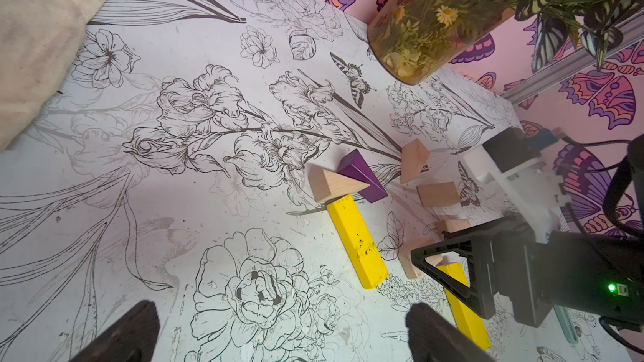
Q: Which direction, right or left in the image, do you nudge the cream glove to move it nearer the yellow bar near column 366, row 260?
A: right
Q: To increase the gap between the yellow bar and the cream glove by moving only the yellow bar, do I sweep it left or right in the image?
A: right
